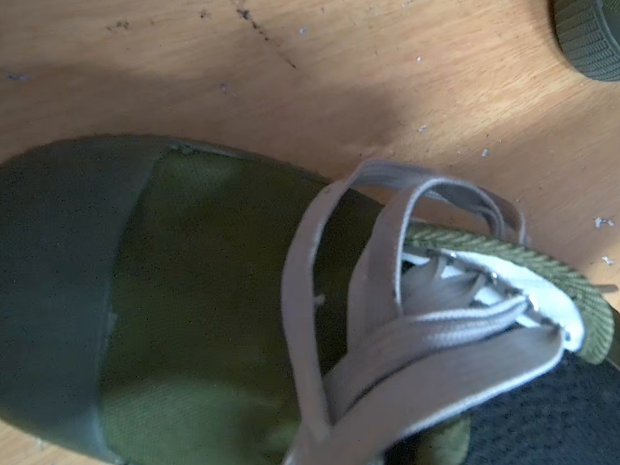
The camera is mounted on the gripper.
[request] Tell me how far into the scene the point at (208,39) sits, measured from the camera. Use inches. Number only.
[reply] 5.9
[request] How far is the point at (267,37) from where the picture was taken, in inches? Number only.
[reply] 6.0
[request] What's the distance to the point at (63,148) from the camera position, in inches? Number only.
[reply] 5.4
